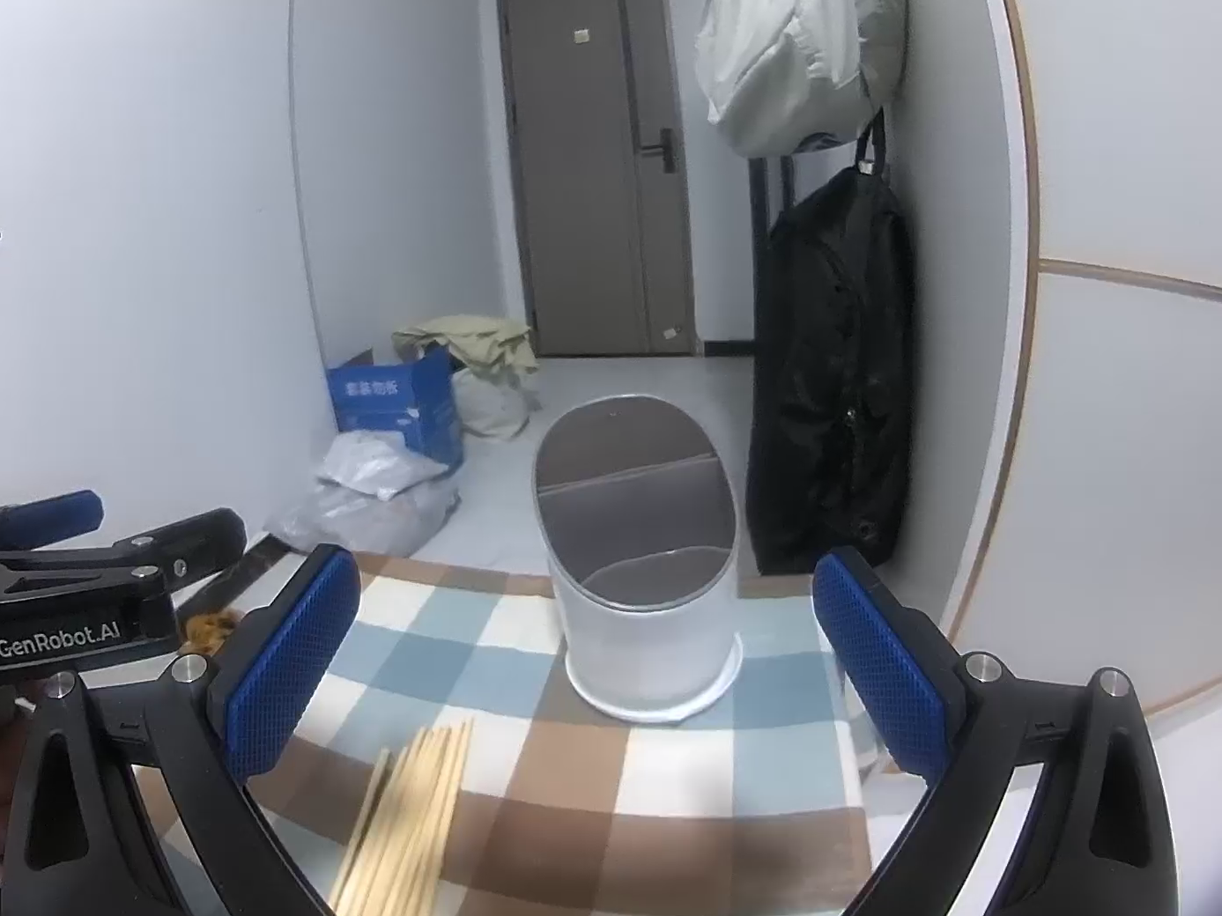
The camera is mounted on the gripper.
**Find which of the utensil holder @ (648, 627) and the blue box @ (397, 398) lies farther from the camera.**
the blue box

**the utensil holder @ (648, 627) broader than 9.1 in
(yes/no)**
no

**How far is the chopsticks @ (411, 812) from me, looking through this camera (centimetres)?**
~22.6 cm

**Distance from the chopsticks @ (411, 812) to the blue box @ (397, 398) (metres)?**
~1.265 m

